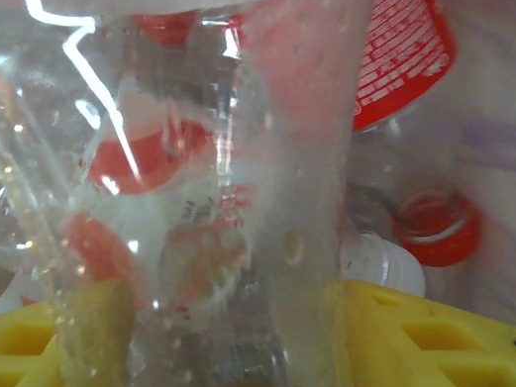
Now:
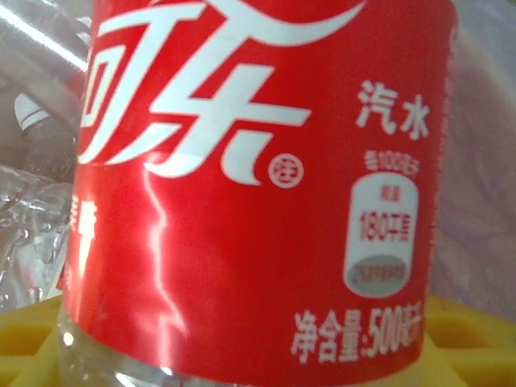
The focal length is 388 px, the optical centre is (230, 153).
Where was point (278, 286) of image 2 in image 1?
out of view
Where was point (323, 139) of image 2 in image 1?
out of view
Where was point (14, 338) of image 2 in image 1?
on the gripper
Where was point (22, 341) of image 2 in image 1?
on the gripper
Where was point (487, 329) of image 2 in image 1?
on the gripper
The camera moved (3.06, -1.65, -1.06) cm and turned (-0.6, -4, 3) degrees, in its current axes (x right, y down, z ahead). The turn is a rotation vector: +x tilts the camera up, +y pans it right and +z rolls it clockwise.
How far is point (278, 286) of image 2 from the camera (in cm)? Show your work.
In image 1: out of view, so can't triangulate
Estimated depth ≈ 4.8 cm
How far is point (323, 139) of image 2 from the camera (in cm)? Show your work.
In image 1: out of view, so can't triangulate
Estimated depth ≈ 5.0 cm
